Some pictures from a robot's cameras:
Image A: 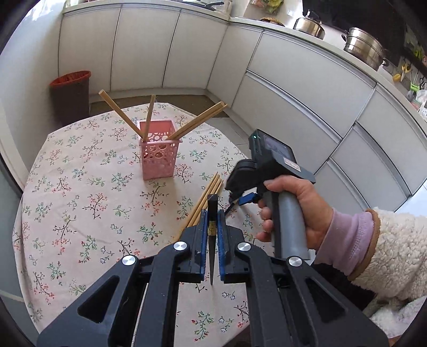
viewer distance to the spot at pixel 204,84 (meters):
1.258
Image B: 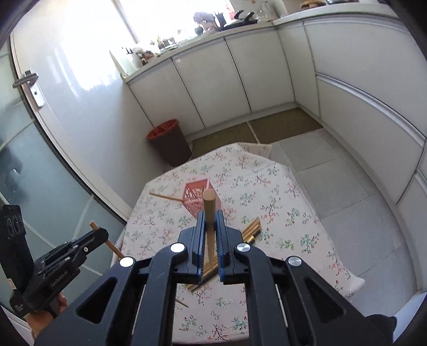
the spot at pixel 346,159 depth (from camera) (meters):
0.667
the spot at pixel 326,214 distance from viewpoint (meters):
0.547
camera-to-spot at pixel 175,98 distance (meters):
1.134
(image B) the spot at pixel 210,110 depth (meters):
1.217
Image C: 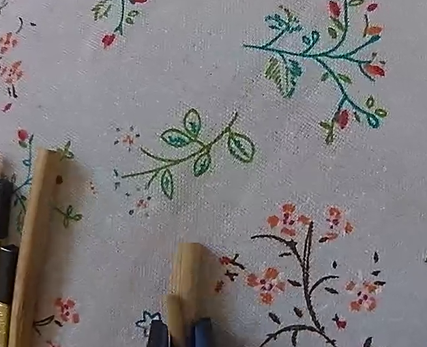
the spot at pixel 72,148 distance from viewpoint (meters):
0.144
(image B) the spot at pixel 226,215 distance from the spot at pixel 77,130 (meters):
0.739
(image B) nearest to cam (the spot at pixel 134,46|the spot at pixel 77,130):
spot at pixel 77,130
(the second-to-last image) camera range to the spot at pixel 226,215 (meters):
0.448
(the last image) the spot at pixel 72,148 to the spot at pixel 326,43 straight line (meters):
0.099
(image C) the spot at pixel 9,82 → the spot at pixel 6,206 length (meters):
0.053
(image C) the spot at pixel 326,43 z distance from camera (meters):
0.130
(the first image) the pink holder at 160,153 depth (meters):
0.281
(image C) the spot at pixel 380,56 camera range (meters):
0.126
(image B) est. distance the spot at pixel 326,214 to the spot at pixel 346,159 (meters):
0.383
